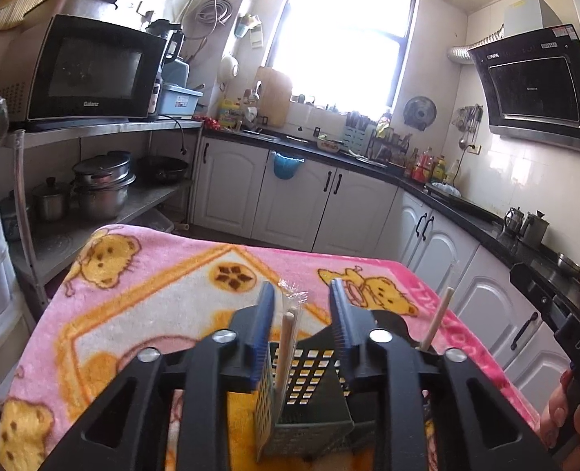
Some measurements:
**the surface at <469, 59> or the dark green perforated utensil basket seen at <299, 410> nearer to camera
Return JSON.**
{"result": "dark green perforated utensil basket seen at <299, 410>"}

**Is the gap between the camera and the pink bear blanket seen at <144, 296> smaller than 54 centimetres? Return JSON.**
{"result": true}

**What depth would a depth sensor at the camera report for the surface at <348, 105>? Measure in centimetres. Return JSON.**
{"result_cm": 184.9}

**How far is the dark green perforated utensil basket seen at <299, 410> to the pink bear blanket seen at <144, 296>? Measure in centimetres. Return JSON.**
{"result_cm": 28.1}

